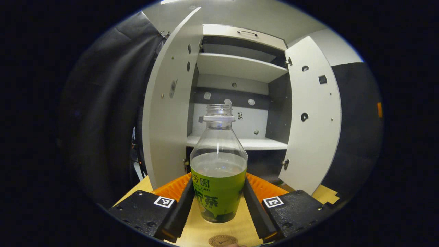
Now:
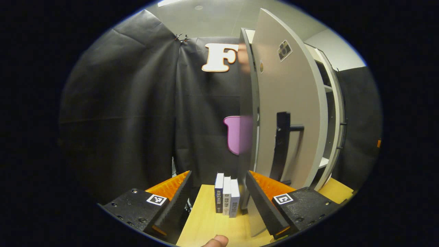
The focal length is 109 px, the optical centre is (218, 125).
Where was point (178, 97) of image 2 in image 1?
[147, 80]
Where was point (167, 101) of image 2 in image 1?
[138, 81]
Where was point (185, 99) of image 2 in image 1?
hidden
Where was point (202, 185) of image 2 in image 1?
hidden
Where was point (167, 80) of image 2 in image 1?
[142, 66]
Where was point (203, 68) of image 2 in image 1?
hidden
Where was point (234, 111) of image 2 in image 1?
hidden
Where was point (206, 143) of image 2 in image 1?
hidden
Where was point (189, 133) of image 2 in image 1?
hidden
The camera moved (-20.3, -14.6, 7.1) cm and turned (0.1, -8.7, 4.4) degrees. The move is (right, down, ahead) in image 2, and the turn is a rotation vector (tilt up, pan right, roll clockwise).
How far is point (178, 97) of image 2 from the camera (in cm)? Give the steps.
Same point in image 1: (147, 80)
Lens distortion: too large to triangulate
Estimated depth ≈ 64.5 cm
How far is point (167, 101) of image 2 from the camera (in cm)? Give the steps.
Same point in image 1: (138, 81)
Lens distortion: too large to triangulate
Estimated depth ≈ 55.7 cm
